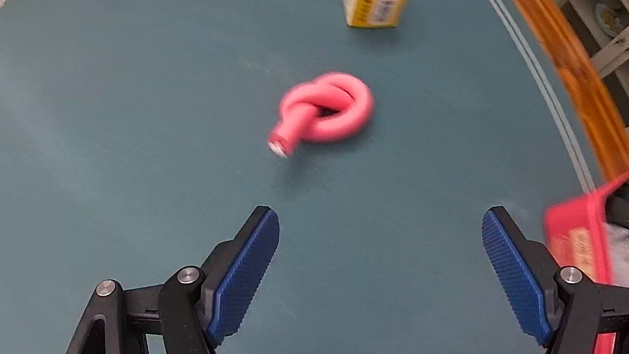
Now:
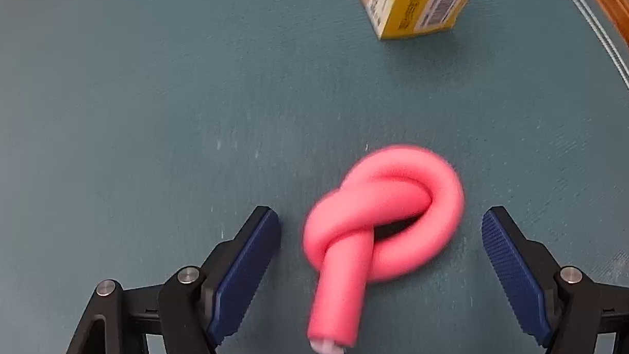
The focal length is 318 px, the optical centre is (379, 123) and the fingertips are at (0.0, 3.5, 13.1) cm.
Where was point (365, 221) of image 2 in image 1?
[311, 99]
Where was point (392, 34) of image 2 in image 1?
[356, 24]
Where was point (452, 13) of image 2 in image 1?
[394, 16]
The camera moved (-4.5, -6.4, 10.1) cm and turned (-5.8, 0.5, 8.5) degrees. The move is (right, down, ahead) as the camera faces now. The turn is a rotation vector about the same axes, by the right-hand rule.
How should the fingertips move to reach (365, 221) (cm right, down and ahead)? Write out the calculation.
Same point in image 1: (311, 99)
Lens distortion: small
Corrected for the turn = (311, 99) rotated by (5.8, -0.5, -8.5) degrees = (302, 77)
Parallax in y = 77 - 221 = -144 px
Pixels from centre = 77 - 123 = -46 px
Depth = (focal length * move down - pixels from centre * move ahead) / parallax = (318 * (-6.4) - (-46) * 10.1) / (-144) = (-2035.2 - (-464.6)) / (-144) = -1570.6 / (-144) = 10.9 cm
Right of the camera = (x - centre x) * depth / focal length = (365 - 379) * 10.9 / 318 = -0.5 cm
Down from the camera = (y - centre y) * depth / focal length = (221 - 123) * 10.9 / 318 = 3.4 cm
Offset = (right, down, depth) - fingertips = (-0.5, 3.4, 10.9) - (0.0, 3.5, 13.1) = (-0.5, -0.1, -2.2) cm
Between the fingers? yes
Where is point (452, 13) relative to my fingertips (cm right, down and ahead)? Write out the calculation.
Same point in image 1: (394, 16)
Lens distortion: too large to triangulate
Depth by eye: about 15.7 cm
Right of the camera: about 3.9 cm
Down from the camera: about -5.8 cm
Offset = (right, down, depth) - fingertips = (3.9, -5.8, 15.7) - (0.0, 3.5, 13.1) = (3.9, -9.3, 2.6) cm
Between the fingers? no
